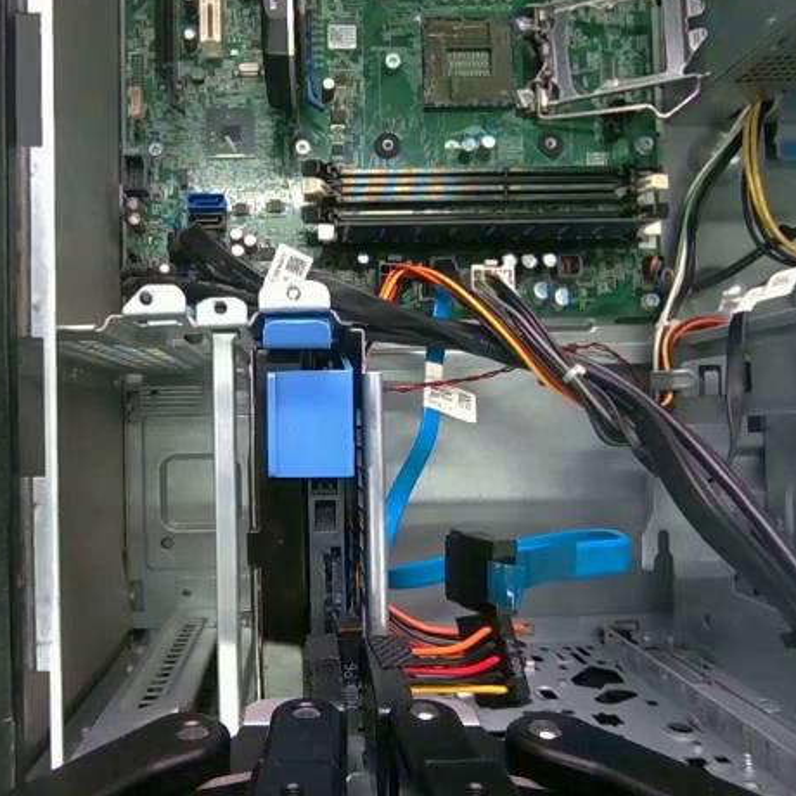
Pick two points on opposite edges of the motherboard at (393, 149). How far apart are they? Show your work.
Real size ≈ 24.5 cm
Edge pixels: (125, 149), (658, 149)
Size in the image = 658 − 125 = 533 px
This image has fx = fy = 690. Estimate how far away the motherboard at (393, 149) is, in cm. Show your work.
Depth = focal length × real size ÷ size in the image = 690 × 24.5 ÷ 533 = 31.7 cm
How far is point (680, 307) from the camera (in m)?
0.317
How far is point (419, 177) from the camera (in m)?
0.310
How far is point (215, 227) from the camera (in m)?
0.307
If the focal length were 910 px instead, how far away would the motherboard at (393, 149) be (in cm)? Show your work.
Depth = focal length × real size ÷ size in the image = 910 × 24.5 ÷ 533 = 41.8 cm
